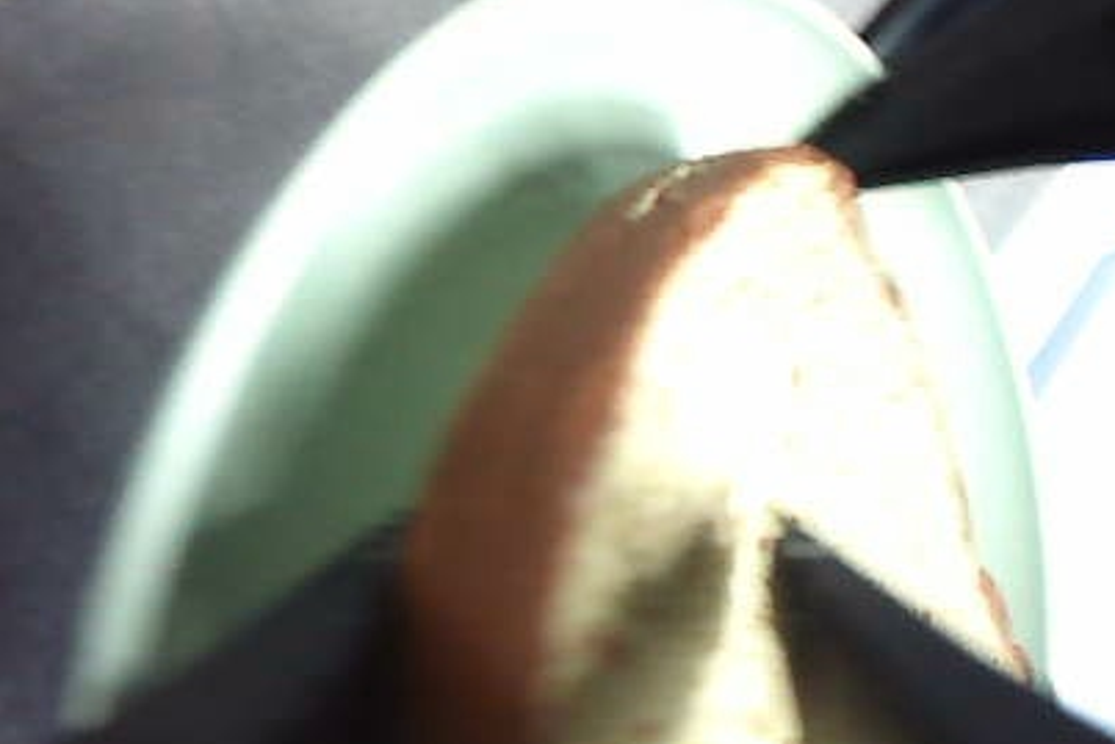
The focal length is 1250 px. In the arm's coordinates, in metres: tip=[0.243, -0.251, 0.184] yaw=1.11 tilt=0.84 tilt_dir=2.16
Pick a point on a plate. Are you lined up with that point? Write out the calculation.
Plate: at (377, 244)
Going straight down, the gripper lands at: (589, 554)
Gap right in the picture ≈ -0.022 m
Gap up in the picture ≈ 0.035 m
Picture right, in the arm's axes = (cos(yaw), sin(yaw)) = (cos(1.11), sin(1.11)) = (0.445, 0.896)
Picture up, in the arm's axes = (-sin(yaw), cos(yaw)) = (-0.896, 0.445)
Move = gap right * picture right + gap up * picture up = -0.022 * (0.445, 0.896) + 0.035 * (-0.896, 0.445) = (-0.041, -0.004) m
New position = tip + move = (0.243, -0.251) + (-0.041, -0.004) = (0.202, -0.255) m
Length of the move = sqrt((-0.041)^2 + (-0.004)^2) = 0.041 m
Lined up (within 0.02 m)? 0.041 >= 0.02, so no
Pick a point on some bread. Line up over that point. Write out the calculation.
Bread: at (709, 410)
Going straight down, the gripper lands at: (589, 554)
Gap right in the picture ≈ 0.003 m
Gap up in the picture ≈ 0.010 m
Picture right, in the arm's axes = (cos(yaw), sin(yaw)) = (cos(1.11), sin(1.11)) = (0.445, 0.896)
Picture up, in the arm's axes = (-sin(yaw), cos(yaw)) = (-0.896, 0.445)
Move = gap right * picture right + gap up * picture up = 0.003 * (0.445, 0.896) + 0.010 * (-0.896, 0.445) = (-0.008, 0.007) m
New position = tip + move = (0.243, -0.251) + (-0.008, 0.007) = (0.235, -0.244) m
Length of the move = sqrt((-0.008)^2 + 0.007^2) = 0.011 m
Lined up already (within 0.02 m)? 0.011 < 0.02, so yes
